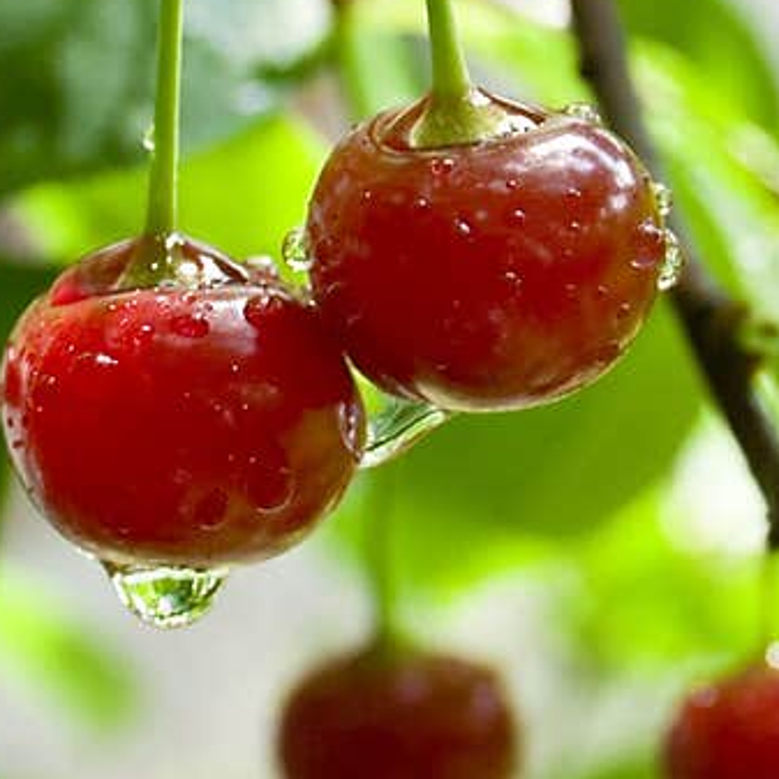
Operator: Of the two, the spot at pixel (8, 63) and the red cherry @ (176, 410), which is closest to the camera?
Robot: The red cherry @ (176, 410).
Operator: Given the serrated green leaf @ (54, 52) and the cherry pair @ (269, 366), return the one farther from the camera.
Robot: The serrated green leaf.
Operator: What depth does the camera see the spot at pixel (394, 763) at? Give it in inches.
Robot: 15.5 inches.
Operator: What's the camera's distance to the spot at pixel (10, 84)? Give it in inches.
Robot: 13.0 inches.
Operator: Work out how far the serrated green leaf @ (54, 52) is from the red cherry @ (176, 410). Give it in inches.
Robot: 4.0 inches.
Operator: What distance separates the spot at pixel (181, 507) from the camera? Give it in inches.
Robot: 9.4 inches.
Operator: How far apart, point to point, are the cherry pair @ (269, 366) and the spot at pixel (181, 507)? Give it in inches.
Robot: 0.4 inches.
